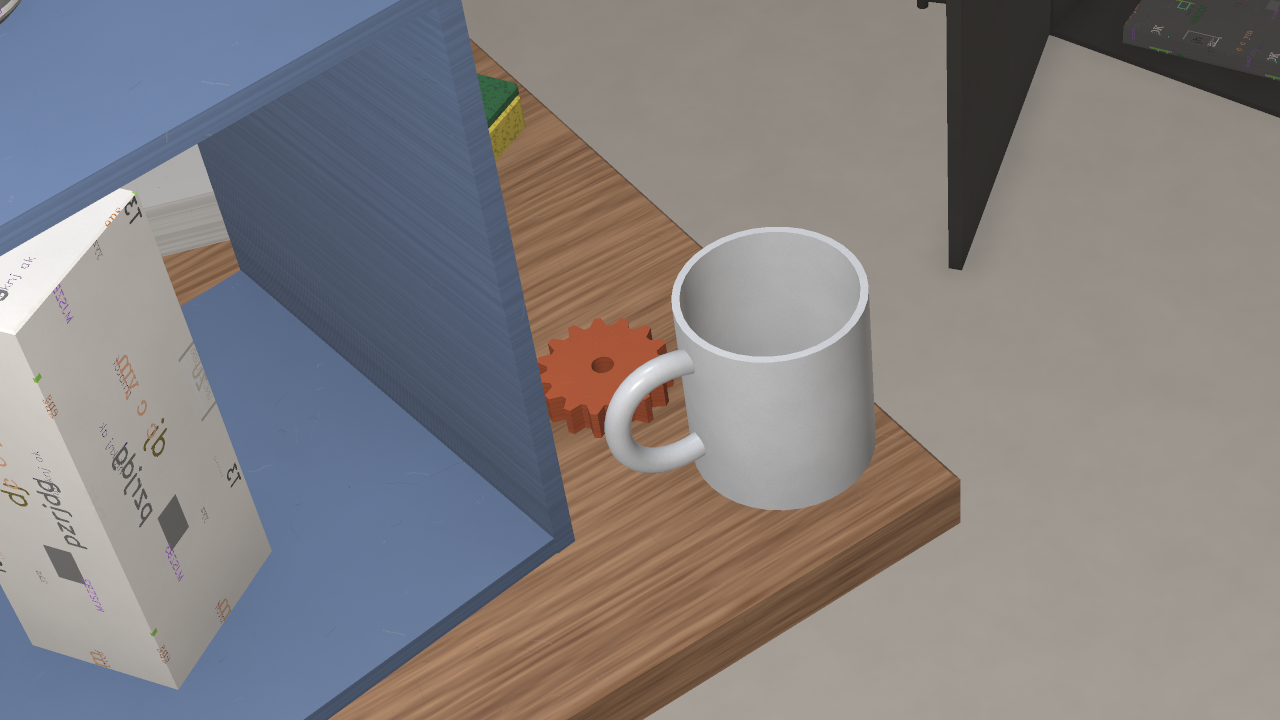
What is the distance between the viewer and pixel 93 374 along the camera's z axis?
0.662m

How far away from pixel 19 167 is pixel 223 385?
30.6cm

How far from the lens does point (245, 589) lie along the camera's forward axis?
78.0cm

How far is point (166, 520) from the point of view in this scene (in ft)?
2.361

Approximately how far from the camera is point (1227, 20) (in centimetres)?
229.6

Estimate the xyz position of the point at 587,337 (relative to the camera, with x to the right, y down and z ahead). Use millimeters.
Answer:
(-22, -9, 850)

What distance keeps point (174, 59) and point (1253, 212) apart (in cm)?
170.8

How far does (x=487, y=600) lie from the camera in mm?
773

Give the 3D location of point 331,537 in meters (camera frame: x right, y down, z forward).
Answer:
(-0.120, 0.069, 0.795)

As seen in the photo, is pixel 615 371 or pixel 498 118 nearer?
pixel 615 371

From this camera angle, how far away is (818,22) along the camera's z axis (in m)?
2.430

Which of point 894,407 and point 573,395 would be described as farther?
point 894,407

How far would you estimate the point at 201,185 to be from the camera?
926mm

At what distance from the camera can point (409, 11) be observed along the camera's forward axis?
0.603m

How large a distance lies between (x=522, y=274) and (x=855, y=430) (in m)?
0.194

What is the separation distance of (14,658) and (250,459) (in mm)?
121

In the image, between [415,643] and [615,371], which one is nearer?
[415,643]
